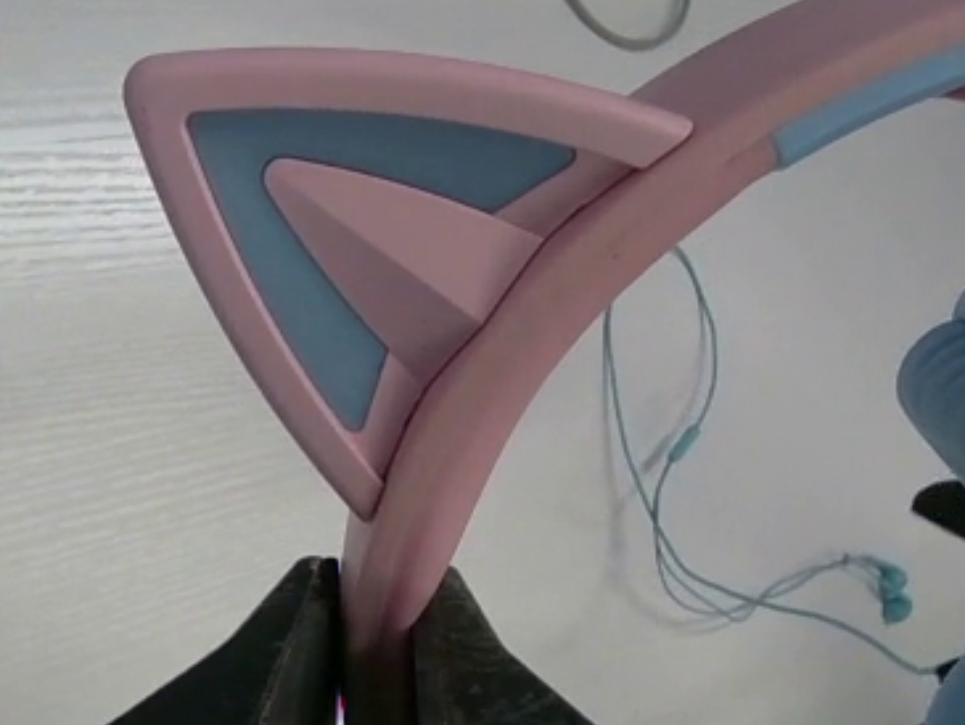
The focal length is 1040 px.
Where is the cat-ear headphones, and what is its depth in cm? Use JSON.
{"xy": [405, 228], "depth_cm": 11.3}
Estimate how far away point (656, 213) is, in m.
0.11
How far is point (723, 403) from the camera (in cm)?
56.8
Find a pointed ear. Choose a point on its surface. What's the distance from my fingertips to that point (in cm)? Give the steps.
Where the fingertips would meet: pixel (376, 580), depth ≈ 14.9 cm
Pointed ear: pixel (360, 199), depth ≈ 11.2 cm
Forward = object depth - fingertip depth = 11.2 - 14.9 = -3.7 cm
Right of the fingertips ≈ 0.0 cm
Down from the fingertips ≈ -4.5 cm
Total distance = √(forward² + right² + down²) = √((-3.7)² + 0.0² + (-4.5)²) = 5.8 cm
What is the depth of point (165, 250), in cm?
39.3
